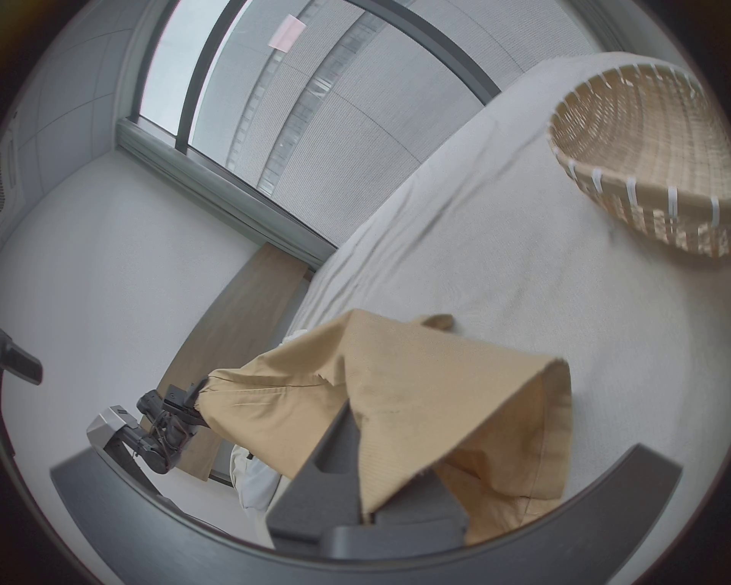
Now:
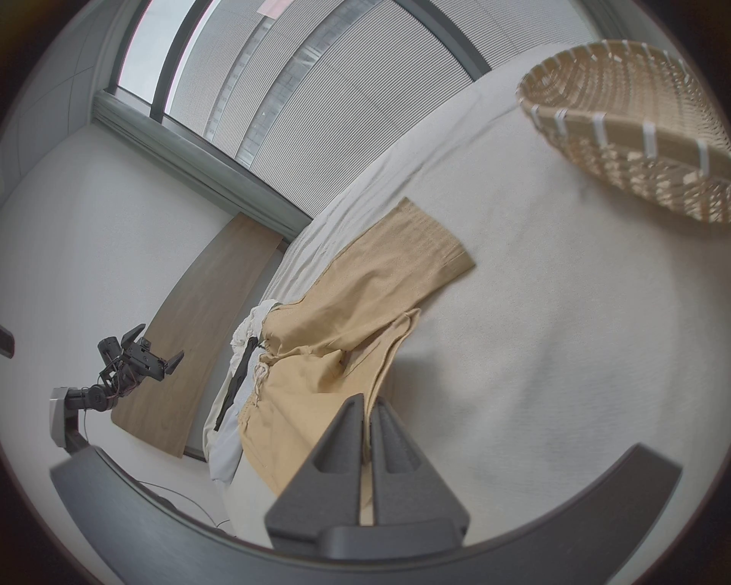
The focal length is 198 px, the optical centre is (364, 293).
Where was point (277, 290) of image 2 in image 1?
[308, 320]
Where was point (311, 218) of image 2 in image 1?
[336, 247]
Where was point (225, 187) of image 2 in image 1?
[251, 218]
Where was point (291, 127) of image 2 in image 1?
[312, 159]
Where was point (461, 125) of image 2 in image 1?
[484, 156]
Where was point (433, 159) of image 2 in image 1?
[462, 193]
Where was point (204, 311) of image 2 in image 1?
[233, 338]
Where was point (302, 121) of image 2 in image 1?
[323, 153]
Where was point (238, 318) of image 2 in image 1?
[268, 346]
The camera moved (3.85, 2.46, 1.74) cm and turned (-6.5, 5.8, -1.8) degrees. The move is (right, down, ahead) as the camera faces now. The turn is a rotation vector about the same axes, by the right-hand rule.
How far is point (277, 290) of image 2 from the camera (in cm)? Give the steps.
Same point in image 1: (308, 320)
Lens distortion: small
Without the rotation = (308, 320) rotated by (6.5, -5.8, 1.8) degrees = (286, 296)
Shift in x = 286 - 277 = 9 px, too small to triangulate
Depth ≈ 84.6 cm
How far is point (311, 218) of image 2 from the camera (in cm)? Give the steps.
Same point in image 1: (336, 247)
Lens distortion: small
Without the rotation = (336, 247) rotated by (6.5, -5.8, 1.8) degrees = (316, 220)
Shift in x = 316 - 311 = 5 px, too small to triangulate
Depth ≈ 139.1 cm
